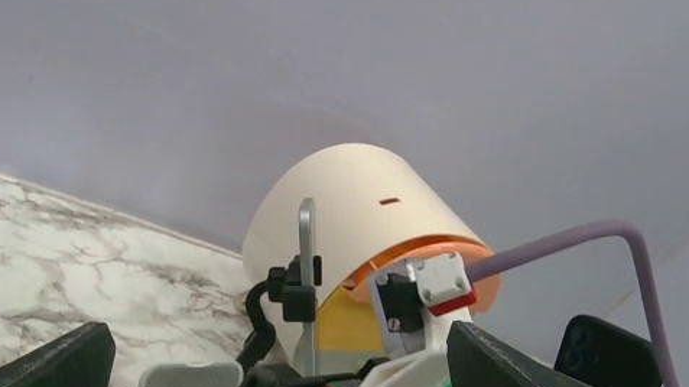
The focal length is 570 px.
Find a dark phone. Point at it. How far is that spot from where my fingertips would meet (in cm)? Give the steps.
Where the fingertips would meet: at (279, 336), depth: about 14.9 cm
Dark phone: at (600, 354), depth: about 37.6 cm
Forward = object depth - fingertip depth = 37.6 - 14.9 = 22.7 cm
Right of the fingertips: about 20.4 cm
Down from the fingertips: about 4.2 cm
Total distance = sqrt(forward^2 + right^2 + down^2) = sqrt(22.7^2 + 20.4^2 + 4.2^2) = 30.8 cm
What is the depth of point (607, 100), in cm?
74.1
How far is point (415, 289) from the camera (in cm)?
22.7
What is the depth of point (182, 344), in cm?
61.7
